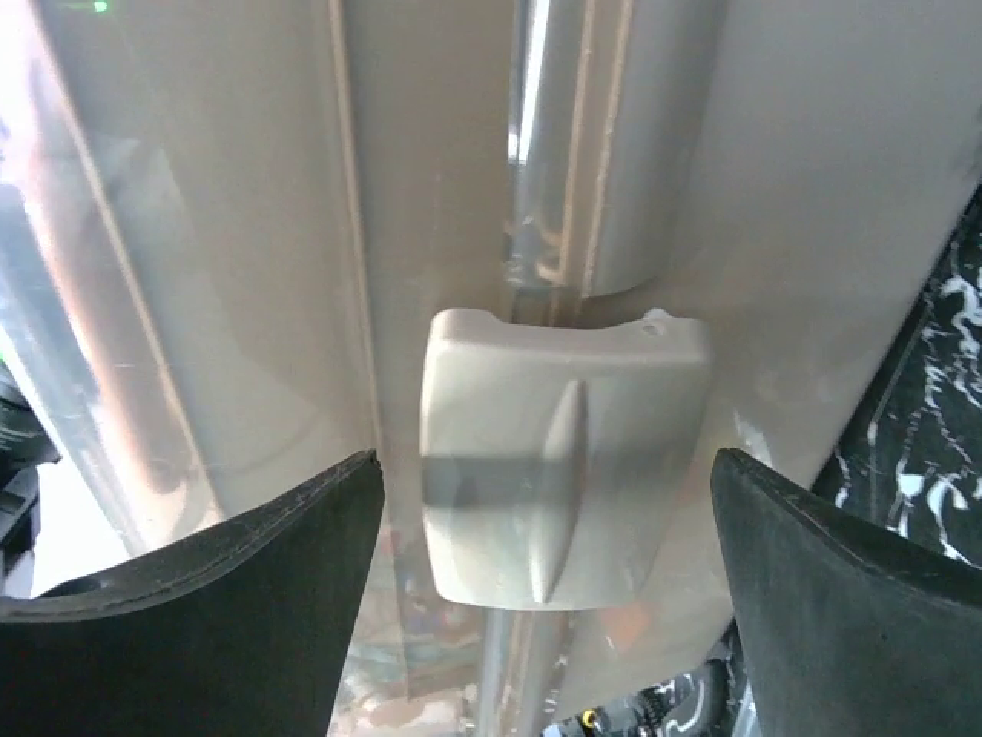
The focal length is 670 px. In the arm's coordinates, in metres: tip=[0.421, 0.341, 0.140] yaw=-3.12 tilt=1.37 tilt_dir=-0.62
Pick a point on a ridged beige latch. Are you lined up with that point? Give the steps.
Ridged beige latch: pixel (560, 508)
Going straight down, the gripper lands at: (950, 411)
Offset right in the picture ≈ 0.014 m, ignoring height (the point only appears left of the landing spot because of the viewpoint)
Offset up in the picture ≈ -0.007 m
Picture right, in the arm's axes = (cos(yaw), sin(yaw)) = (cos(-3.12), sin(-3.12)) = (-1.000, -0.022)
Picture up, in the arm's axes = (-sin(yaw), cos(yaw)) = (0.022, -1.000)
Move = offset right · picture right + offset up · picture up = 0.014 · (-1.000, -0.022) + (-0.007) · (0.022, -1.000) = (-0.014, 0.007) m
Target = tip + move = (0.421, 0.341) + (-0.014, 0.007) = (0.407, 0.348) m
Length of the move = √((-0.014)² + 0.007²) = 0.016 m
Lined up (within 0.02 m)? 0.016 < 0.02, so yes
